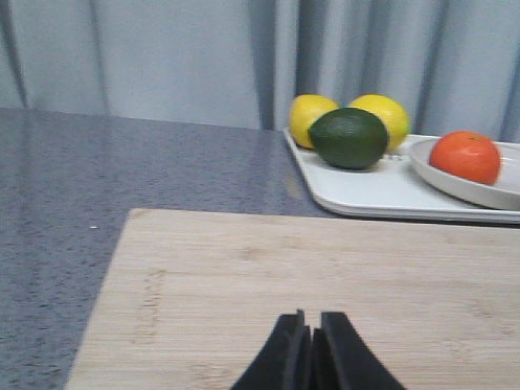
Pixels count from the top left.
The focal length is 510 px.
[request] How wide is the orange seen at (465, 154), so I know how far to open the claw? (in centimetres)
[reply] I'd put it at 6.6 centimetres.
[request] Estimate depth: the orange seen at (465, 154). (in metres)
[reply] Around 0.499 metres.
